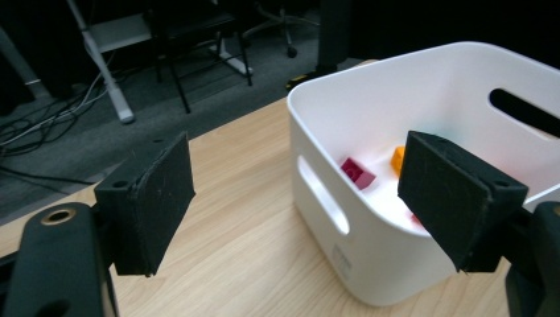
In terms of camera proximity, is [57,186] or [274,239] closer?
[274,239]

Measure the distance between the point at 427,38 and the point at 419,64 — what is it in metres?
0.923

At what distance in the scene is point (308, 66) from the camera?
197.2cm

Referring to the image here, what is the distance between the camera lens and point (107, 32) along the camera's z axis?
1.590 meters

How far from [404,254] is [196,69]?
2.049m

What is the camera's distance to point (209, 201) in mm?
358

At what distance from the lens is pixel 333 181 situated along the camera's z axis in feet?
0.662

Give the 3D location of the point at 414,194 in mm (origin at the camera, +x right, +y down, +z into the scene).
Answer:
(45, 12, 96)

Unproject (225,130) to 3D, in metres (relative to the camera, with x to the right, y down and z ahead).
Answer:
(-0.086, -0.045, 0.459)

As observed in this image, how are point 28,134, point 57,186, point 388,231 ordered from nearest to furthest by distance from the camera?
point 388,231, point 57,186, point 28,134

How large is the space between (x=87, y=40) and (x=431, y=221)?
1902 millimetres

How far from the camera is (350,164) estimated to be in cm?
35.6

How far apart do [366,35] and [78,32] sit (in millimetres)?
1643

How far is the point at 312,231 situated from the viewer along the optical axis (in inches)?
12.20

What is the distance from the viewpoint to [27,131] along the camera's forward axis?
153.7cm

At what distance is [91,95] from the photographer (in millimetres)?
1788

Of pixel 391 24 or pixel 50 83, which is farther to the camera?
pixel 50 83

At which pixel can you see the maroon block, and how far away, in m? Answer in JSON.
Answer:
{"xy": [357, 173], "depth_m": 0.348}
